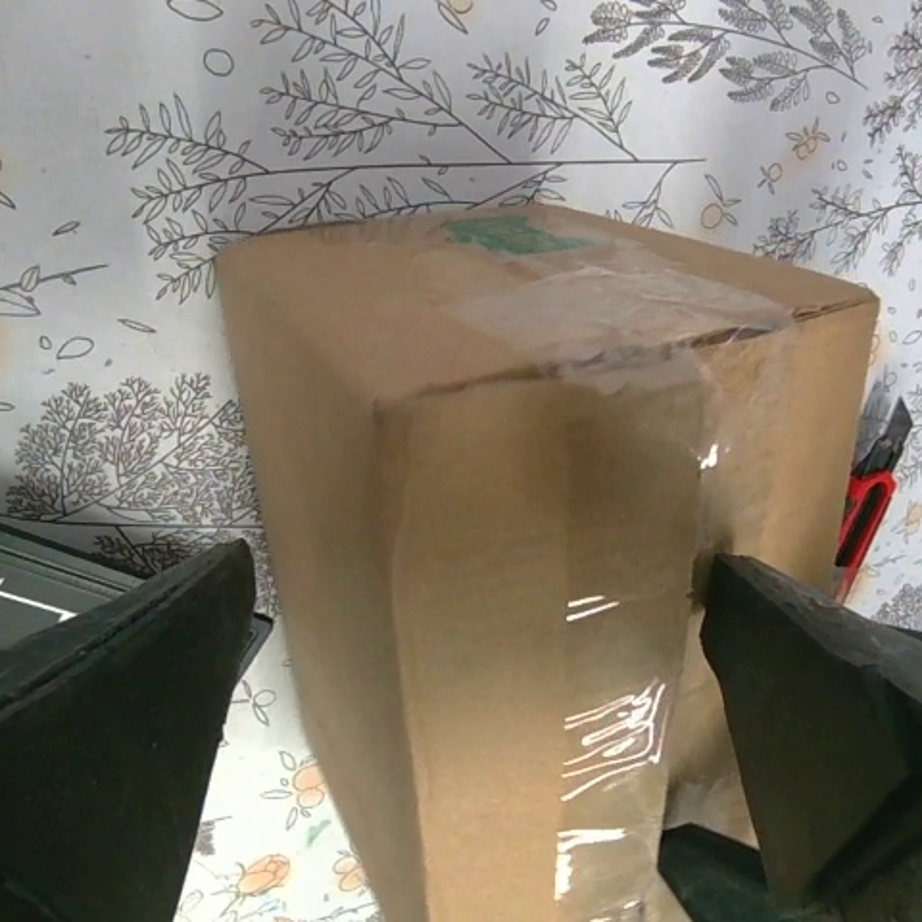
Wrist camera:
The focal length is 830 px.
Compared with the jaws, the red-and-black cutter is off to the right.
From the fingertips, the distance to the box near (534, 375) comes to 5 centimeters.
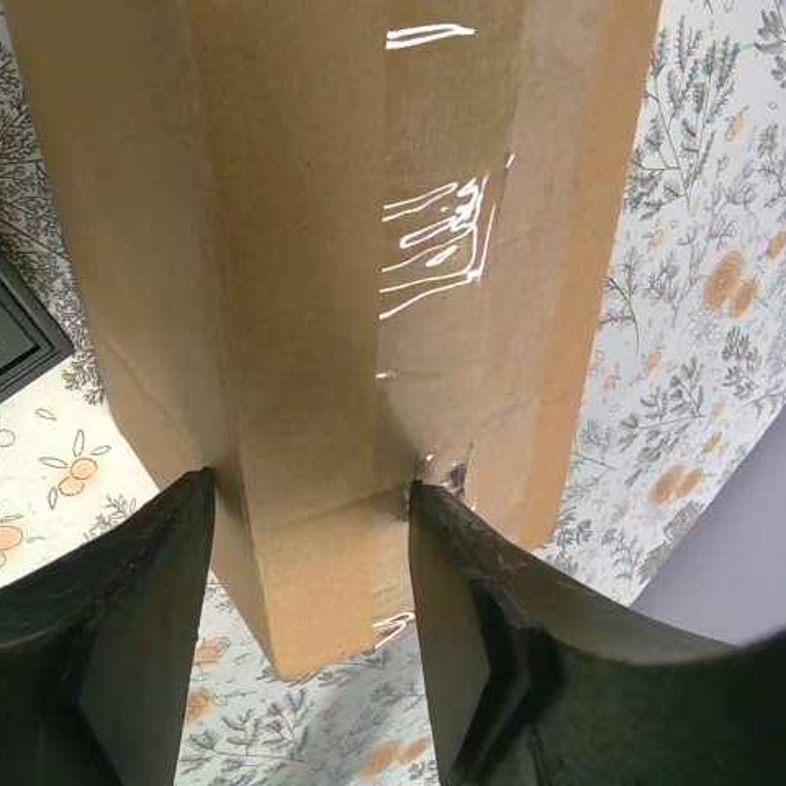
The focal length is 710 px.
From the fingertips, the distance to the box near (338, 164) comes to 7 centimeters.
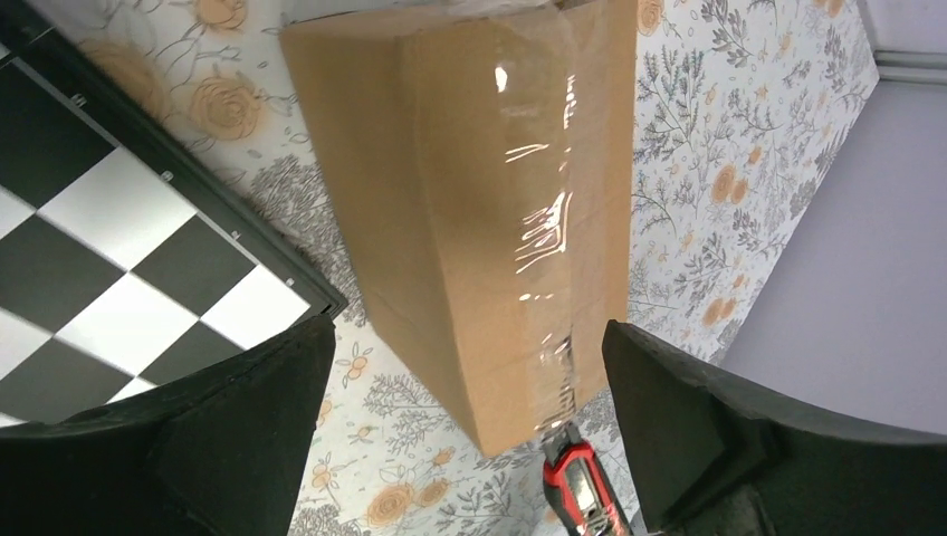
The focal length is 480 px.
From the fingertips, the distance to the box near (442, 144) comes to 6 centimeters.
